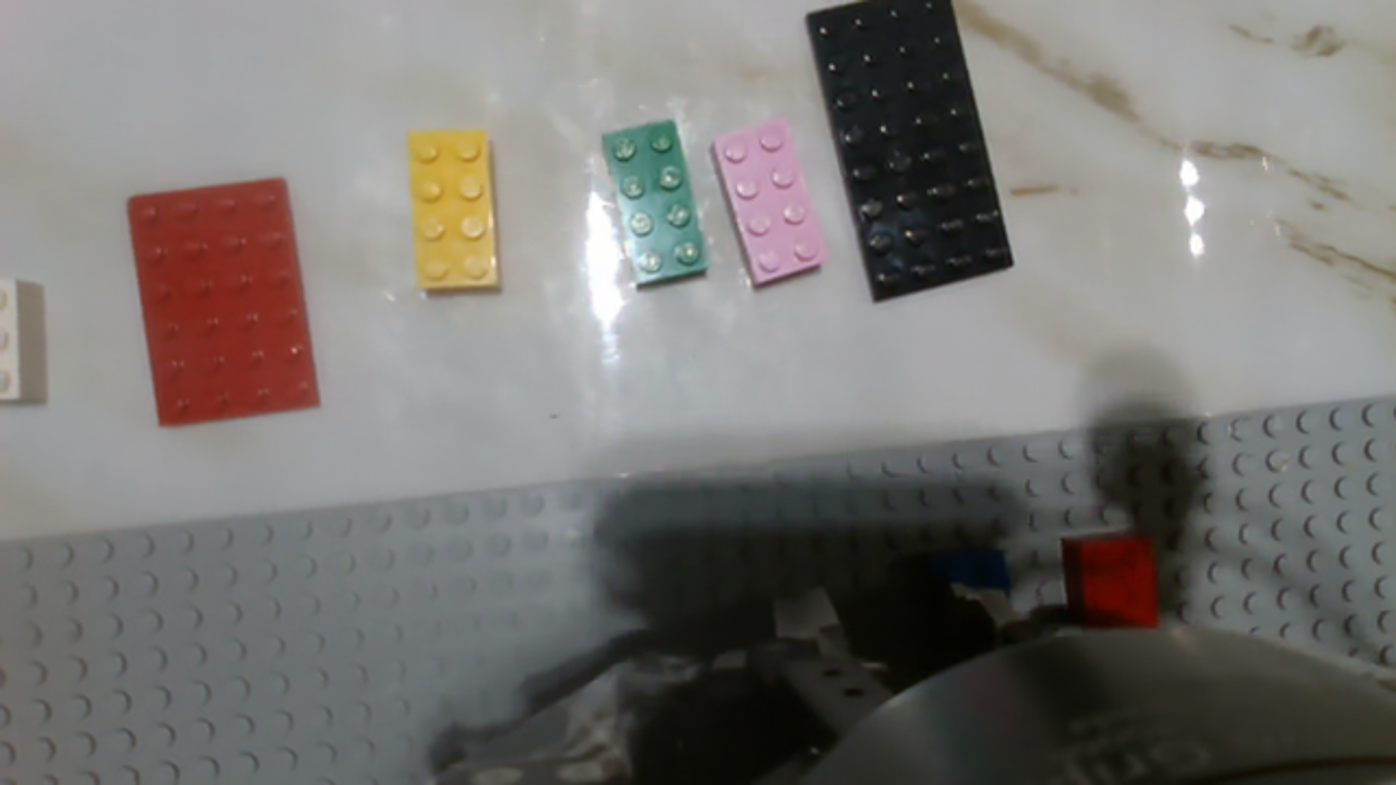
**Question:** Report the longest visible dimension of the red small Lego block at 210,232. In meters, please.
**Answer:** 0.047 m

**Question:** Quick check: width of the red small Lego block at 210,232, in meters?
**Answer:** 0.032 m

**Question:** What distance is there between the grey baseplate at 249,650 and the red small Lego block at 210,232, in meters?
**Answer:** 0.088 m

